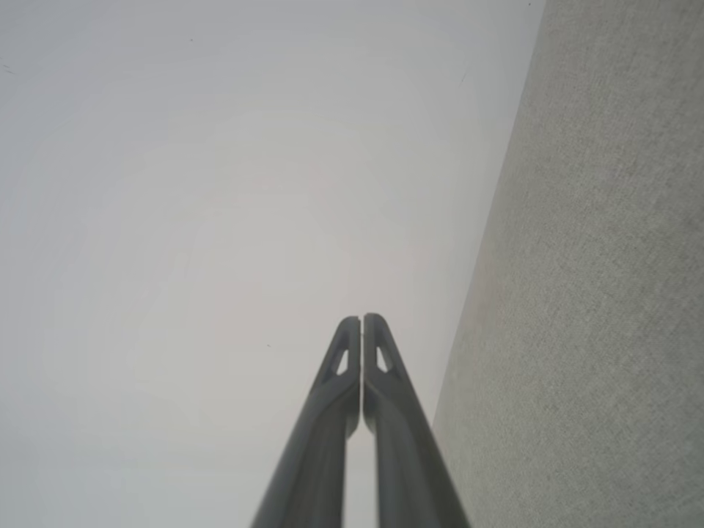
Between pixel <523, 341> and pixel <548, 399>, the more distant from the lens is pixel <523, 341>.
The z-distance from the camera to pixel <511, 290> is 13 in.
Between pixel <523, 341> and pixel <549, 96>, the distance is 8 in.
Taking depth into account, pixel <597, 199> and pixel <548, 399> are 5 in apart.
